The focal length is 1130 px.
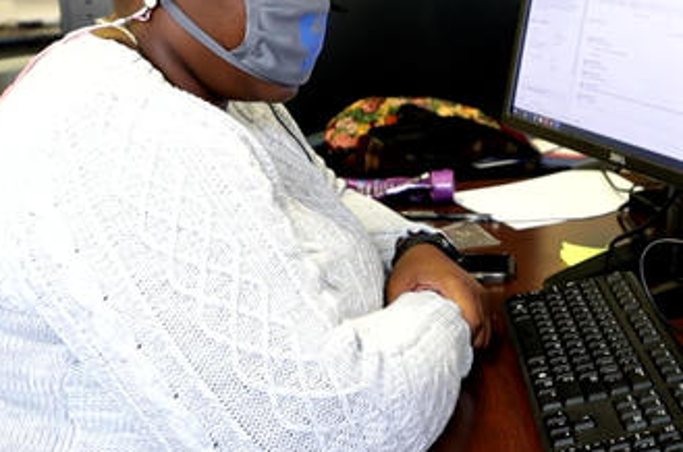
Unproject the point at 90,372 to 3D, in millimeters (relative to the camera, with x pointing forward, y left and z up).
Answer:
(906, 196, -114)

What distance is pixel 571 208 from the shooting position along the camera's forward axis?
1.66 metres

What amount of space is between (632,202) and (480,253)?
29 cm

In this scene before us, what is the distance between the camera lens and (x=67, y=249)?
86cm

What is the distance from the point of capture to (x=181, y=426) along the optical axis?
2.86 feet

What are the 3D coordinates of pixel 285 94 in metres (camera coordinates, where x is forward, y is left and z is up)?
(1.22, 0.06, 0.14)

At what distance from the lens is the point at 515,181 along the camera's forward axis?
186 centimetres

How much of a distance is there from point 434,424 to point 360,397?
91 mm

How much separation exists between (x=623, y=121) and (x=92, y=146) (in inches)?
28.5

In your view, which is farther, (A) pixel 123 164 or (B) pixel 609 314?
(B) pixel 609 314

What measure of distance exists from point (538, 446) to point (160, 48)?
536 mm

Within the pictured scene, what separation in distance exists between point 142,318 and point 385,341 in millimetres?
230

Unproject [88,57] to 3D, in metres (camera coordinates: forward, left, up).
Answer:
(1.00, 0.22, 0.15)

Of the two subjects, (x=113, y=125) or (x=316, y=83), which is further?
(x=316, y=83)

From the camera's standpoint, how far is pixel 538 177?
1876mm

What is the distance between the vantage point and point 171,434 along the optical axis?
89 centimetres

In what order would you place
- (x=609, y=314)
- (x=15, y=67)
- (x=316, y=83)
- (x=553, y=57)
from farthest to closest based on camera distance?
(x=15, y=67) → (x=316, y=83) → (x=553, y=57) → (x=609, y=314)

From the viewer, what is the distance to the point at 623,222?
5.10 ft

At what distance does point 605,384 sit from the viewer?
96 cm

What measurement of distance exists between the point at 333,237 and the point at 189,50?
0.24 m

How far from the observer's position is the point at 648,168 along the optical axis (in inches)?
51.9

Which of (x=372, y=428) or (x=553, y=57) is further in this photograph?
(x=553, y=57)

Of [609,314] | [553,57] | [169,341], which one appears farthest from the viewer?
[553,57]
